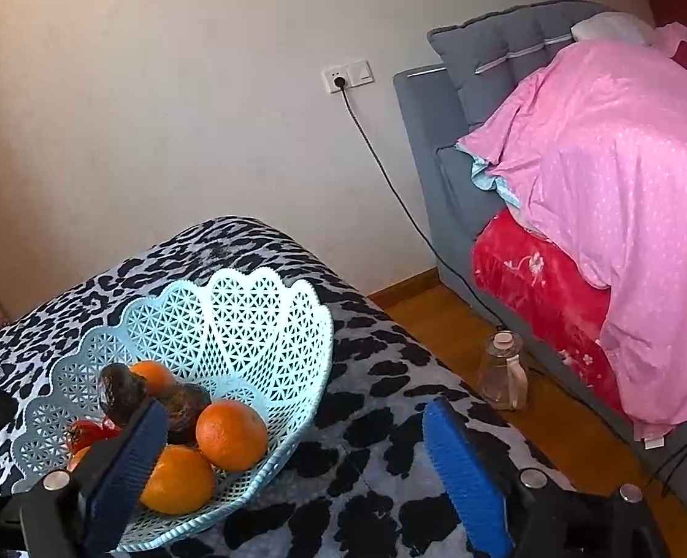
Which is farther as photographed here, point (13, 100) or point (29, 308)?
point (29, 308)

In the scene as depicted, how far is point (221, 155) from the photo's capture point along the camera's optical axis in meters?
1.159

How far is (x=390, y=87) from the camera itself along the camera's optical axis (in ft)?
4.109

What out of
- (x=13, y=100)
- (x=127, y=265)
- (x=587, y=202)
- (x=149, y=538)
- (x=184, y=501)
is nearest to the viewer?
(x=149, y=538)

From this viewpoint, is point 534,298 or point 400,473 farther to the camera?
point 534,298

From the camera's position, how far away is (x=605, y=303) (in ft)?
2.368

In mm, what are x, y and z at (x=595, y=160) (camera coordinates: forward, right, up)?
(671, 565, 267)

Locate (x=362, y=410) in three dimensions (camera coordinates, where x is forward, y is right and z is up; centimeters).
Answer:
(20.2, 1.2, -7.3)

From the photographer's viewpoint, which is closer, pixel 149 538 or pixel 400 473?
pixel 149 538

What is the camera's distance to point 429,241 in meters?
1.513

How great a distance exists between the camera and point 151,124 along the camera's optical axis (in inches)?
41.11

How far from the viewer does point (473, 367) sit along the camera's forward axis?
3.688ft

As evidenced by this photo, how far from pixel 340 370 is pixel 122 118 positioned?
1.197 m

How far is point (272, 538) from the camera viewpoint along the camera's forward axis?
0.463ft

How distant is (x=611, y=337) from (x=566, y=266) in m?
0.238

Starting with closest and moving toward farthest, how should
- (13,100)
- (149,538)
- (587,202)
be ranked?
(149,538) → (587,202) → (13,100)

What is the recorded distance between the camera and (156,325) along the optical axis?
27.2cm

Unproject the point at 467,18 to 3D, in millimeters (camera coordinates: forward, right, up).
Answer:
(1230, 548, 1071)

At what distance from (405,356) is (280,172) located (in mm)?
1114

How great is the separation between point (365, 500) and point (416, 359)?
0.101 m

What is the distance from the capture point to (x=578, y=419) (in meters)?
0.830

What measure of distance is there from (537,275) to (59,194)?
4.992 ft

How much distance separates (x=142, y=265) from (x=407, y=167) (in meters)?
1.101
